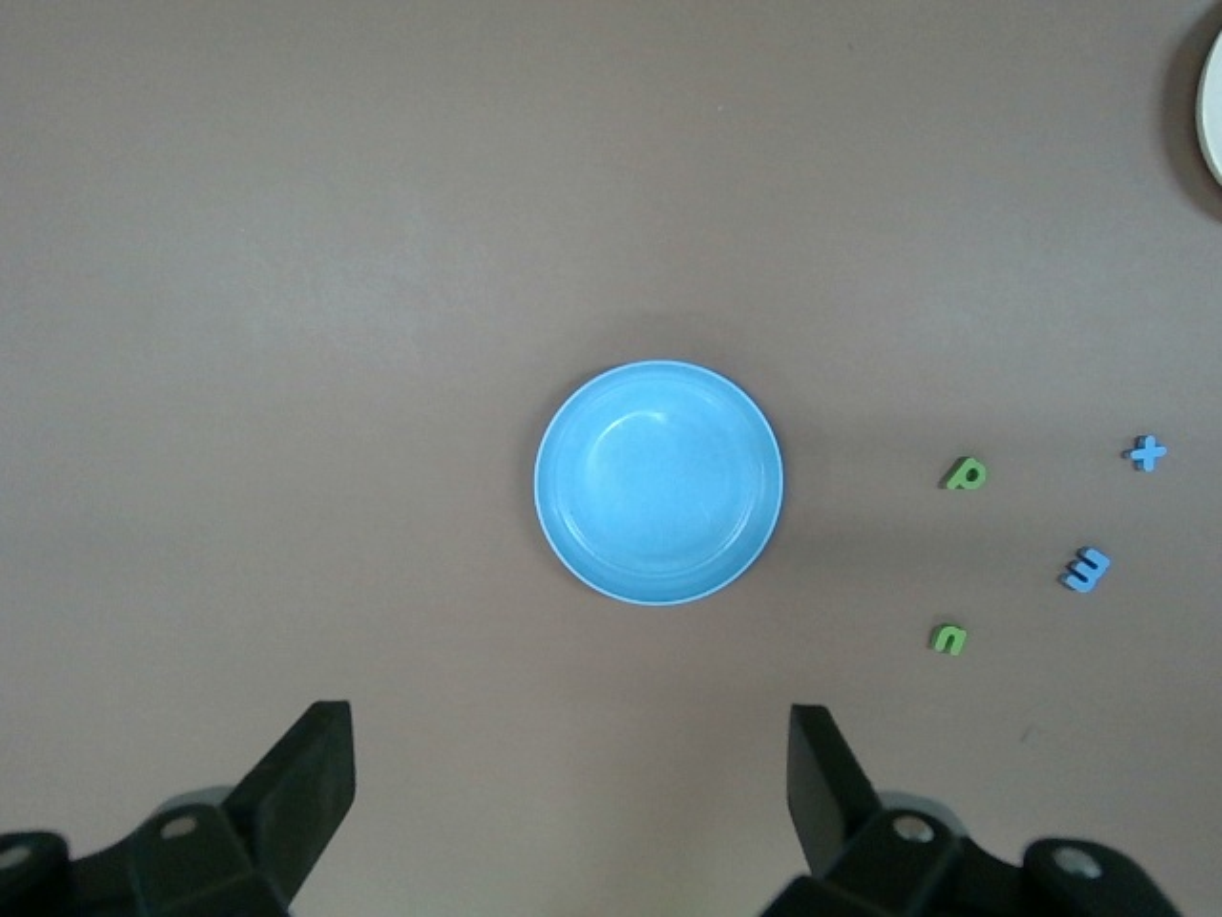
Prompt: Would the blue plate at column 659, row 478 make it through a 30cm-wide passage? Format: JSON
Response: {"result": true}

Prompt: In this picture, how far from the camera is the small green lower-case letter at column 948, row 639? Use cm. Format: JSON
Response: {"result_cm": 64.1}

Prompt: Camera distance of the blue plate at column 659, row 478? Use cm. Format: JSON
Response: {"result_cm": 61.3}

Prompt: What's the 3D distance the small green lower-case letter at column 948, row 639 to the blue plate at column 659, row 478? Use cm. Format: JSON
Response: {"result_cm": 29.0}

